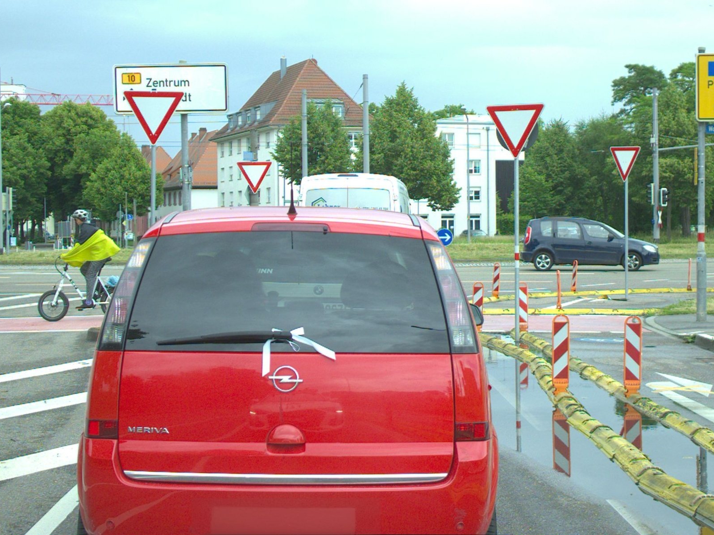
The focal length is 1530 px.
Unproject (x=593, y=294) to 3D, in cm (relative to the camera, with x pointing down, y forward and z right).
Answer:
(61, 3377, 523)

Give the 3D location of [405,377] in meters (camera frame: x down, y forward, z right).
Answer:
(0.40, 5.66, 0.18)

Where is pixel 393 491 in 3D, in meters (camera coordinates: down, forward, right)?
(0.83, 5.69, 0.14)

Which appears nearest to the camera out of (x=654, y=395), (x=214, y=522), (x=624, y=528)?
(x=214, y=522)

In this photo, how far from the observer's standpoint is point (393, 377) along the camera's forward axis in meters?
5.65

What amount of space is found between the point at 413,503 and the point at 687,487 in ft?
12.1

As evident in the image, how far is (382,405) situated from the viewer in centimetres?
562

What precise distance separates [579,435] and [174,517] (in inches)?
331

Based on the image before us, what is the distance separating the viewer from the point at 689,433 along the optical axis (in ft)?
38.1

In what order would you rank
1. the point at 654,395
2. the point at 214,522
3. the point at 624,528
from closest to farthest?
the point at 214,522 → the point at 624,528 → the point at 654,395

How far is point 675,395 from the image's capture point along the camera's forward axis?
14498 mm

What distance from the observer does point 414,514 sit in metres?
5.59

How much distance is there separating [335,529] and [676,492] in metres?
3.57

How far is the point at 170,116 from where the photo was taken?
2068 centimetres

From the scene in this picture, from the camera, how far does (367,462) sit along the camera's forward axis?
5.59 meters

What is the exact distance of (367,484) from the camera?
5587 millimetres

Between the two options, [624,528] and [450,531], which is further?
[624,528]

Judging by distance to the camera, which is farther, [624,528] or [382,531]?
[624,528]

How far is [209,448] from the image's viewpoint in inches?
221

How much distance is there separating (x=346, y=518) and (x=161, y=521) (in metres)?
0.68

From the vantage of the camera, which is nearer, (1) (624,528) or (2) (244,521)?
(2) (244,521)

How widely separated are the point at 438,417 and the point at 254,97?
19803 millimetres

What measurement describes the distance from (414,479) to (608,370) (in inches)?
426
